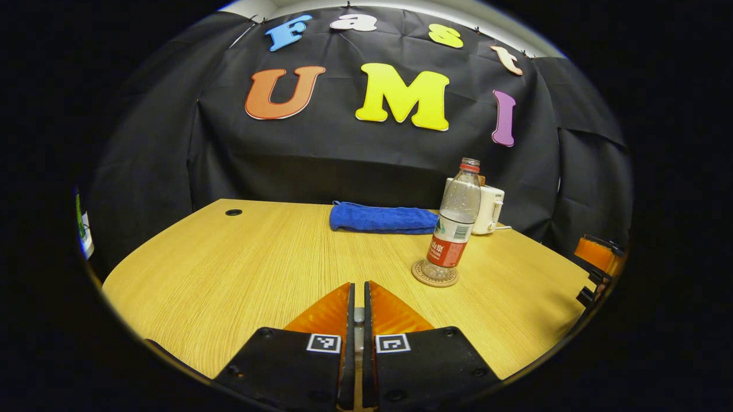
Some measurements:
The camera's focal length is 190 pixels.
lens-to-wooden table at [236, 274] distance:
21.6 cm.
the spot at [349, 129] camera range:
59.2 cm.
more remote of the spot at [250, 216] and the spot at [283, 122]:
The spot at [283, 122].
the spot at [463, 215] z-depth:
23.6 cm.
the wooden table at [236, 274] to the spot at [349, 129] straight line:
57.8 cm.
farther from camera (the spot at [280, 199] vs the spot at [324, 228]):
The spot at [280, 199].
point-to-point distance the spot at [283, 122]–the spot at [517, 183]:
98.5 cm.
